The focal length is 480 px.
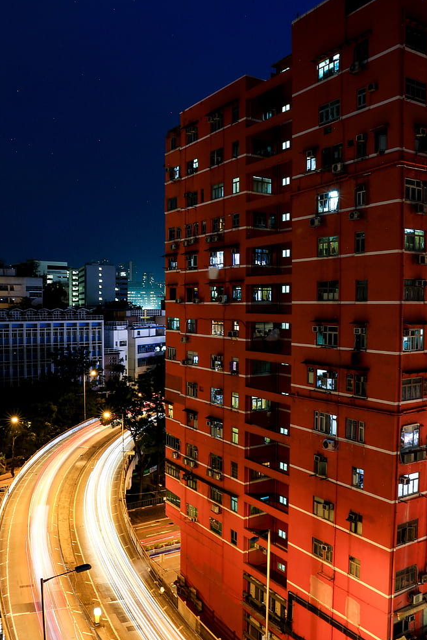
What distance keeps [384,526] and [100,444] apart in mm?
41731

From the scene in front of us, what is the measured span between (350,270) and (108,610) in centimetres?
2470

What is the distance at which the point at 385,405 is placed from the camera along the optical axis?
21.0 m

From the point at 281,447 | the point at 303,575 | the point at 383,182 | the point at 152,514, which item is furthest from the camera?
the point at 152,514

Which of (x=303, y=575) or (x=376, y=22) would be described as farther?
(x=303, y=575)

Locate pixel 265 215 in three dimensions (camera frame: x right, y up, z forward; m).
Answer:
(3.34, 6.75, 30.88)

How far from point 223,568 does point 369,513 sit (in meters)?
14.2

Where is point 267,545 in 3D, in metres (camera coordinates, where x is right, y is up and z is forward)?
(3.16, -13.18, 27.66)

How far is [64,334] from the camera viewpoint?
76.0 m

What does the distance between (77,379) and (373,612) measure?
5684cm

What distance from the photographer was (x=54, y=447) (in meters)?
55.0

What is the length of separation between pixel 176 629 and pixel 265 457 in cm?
1097

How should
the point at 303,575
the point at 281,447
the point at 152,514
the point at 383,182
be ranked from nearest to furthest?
the point at 383,182, the point at 303,575, the point at 281,447, the point at 152,514

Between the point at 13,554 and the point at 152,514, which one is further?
the point at 152,514

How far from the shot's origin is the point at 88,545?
116ft

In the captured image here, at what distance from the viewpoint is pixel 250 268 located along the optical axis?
30.2m

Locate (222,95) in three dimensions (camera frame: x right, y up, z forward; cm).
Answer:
(58, 1483, 3164)

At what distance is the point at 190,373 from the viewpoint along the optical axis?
3515 cm

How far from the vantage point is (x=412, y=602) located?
21.2 meters

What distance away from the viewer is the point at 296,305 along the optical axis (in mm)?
25816

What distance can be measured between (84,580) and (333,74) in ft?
111

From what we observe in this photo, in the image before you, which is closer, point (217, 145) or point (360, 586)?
point (360, 586)

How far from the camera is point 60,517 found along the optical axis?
39350 millimetres
